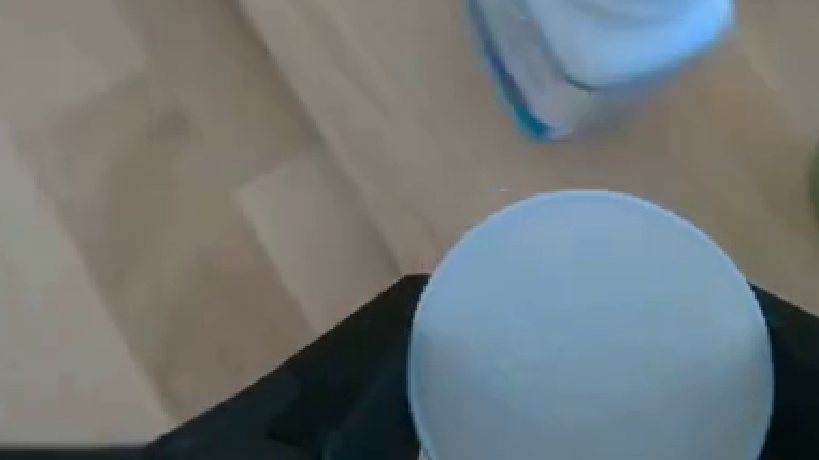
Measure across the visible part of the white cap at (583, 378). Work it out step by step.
Actual span: about 4.4 cm
Edges: (409, 378), (772, 378)
Span in pixels = 772 - 409 = 363 px
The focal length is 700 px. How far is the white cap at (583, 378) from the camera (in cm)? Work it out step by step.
Depth = focal length * actual span / span in pixels = 700 * 4.4 / 363 = 8.5 cm
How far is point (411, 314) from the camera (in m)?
0.090
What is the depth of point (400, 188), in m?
0.177
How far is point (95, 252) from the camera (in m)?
0.210
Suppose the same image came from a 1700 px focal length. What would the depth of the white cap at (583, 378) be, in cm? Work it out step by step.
Depth = focal length * actual span / span in pixels = 1700 * 4.4 / 363 = 20.6 cm
